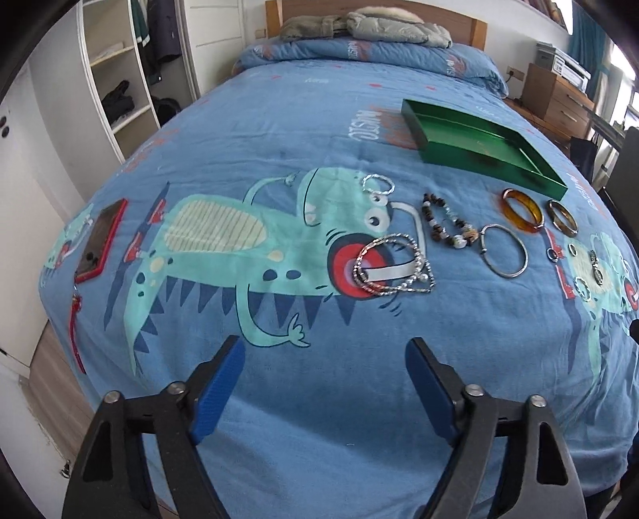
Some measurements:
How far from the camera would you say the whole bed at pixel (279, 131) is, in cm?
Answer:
36.2 centimetres
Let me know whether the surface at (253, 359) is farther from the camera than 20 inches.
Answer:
no
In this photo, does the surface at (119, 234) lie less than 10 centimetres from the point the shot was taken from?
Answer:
no
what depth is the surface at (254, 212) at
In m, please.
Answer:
0.259 metres
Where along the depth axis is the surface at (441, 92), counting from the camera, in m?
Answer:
0.613 metres
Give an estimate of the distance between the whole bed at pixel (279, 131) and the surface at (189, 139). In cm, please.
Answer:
21.1 centimetres
